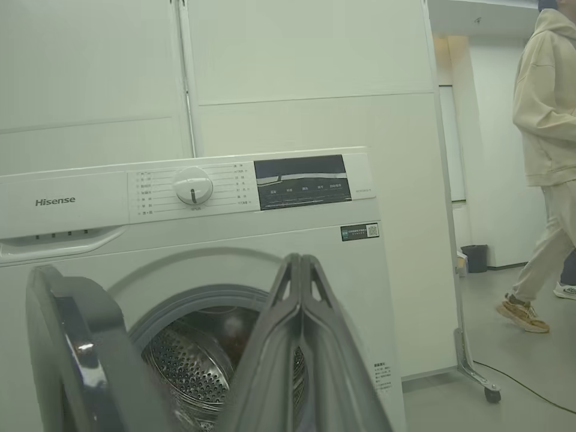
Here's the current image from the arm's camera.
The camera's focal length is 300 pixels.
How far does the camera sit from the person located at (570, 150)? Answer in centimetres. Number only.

104.3

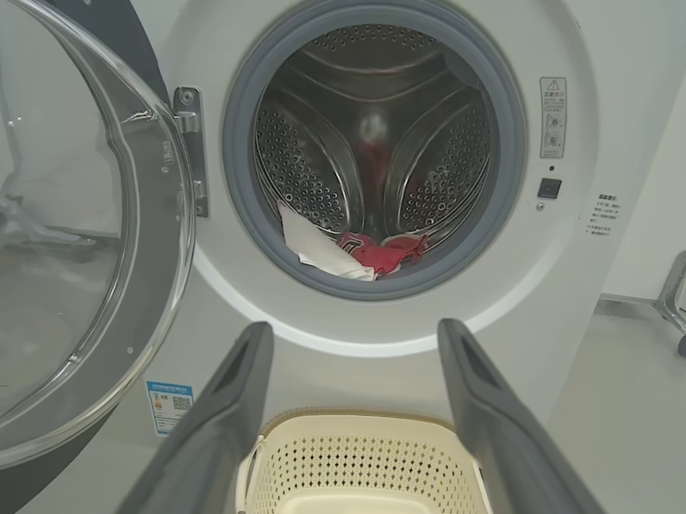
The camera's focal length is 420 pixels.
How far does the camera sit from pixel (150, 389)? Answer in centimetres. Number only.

49.8

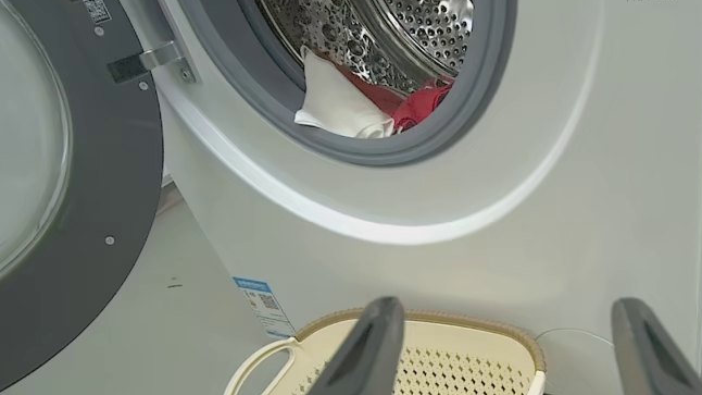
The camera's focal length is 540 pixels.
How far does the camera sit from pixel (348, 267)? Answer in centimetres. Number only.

52.3

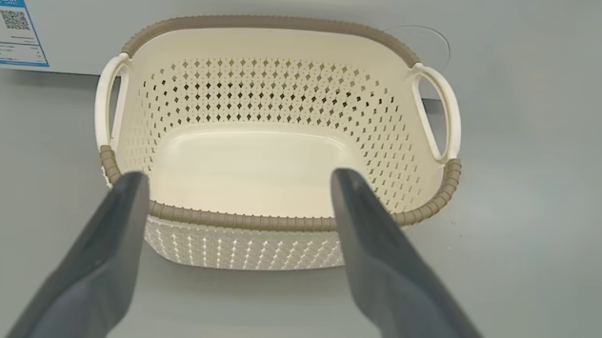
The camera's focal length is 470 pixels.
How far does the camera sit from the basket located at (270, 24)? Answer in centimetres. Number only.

36.8

